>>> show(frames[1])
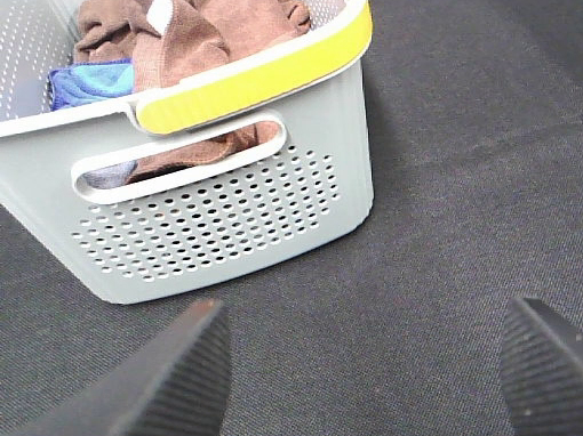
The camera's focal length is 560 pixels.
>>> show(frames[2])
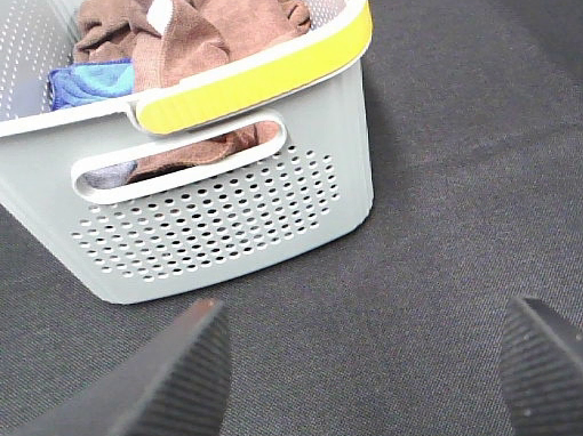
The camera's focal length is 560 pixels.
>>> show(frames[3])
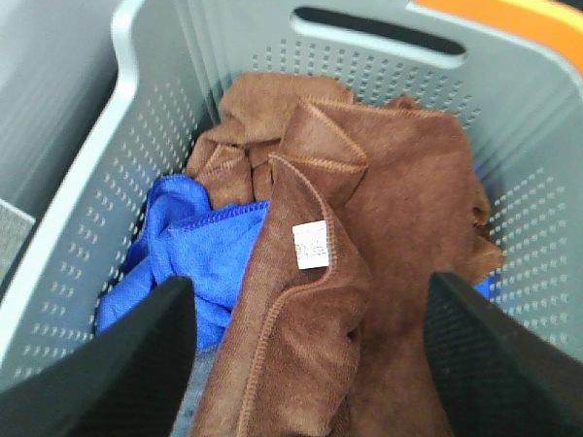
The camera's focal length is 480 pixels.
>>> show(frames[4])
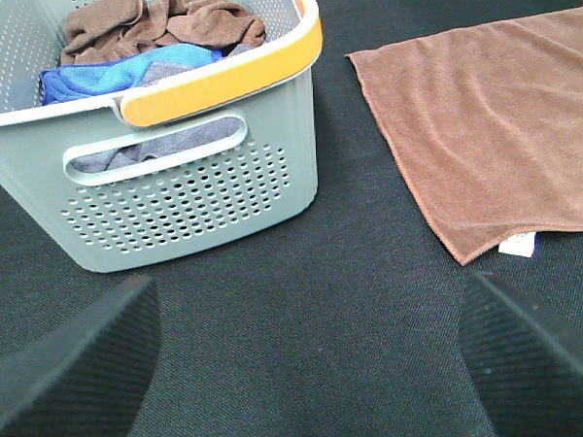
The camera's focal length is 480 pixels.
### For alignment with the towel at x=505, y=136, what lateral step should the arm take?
Right by 20.8 centimeters

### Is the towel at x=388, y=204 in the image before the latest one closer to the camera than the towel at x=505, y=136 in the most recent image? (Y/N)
Y

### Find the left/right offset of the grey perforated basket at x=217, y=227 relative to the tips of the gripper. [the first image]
Left by 9.5 centimeters

